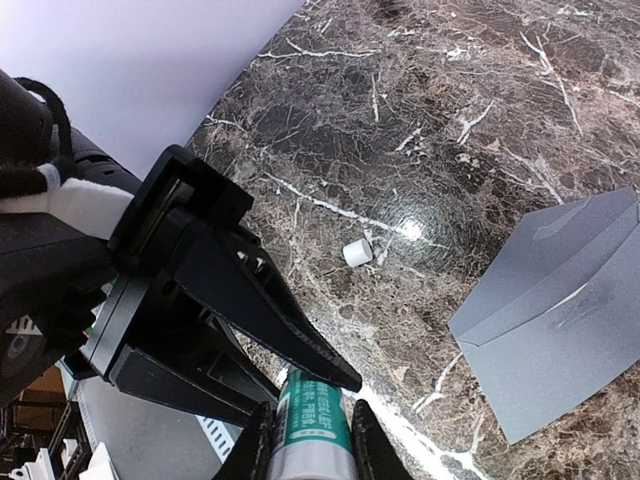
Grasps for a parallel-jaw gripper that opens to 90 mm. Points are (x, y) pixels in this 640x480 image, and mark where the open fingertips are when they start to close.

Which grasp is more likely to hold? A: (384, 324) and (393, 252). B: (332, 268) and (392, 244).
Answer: B

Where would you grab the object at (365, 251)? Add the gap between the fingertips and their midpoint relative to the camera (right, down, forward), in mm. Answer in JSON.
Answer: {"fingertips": [[342, 264], [380, 247]], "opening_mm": 45, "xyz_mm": [52, 15, 350]}

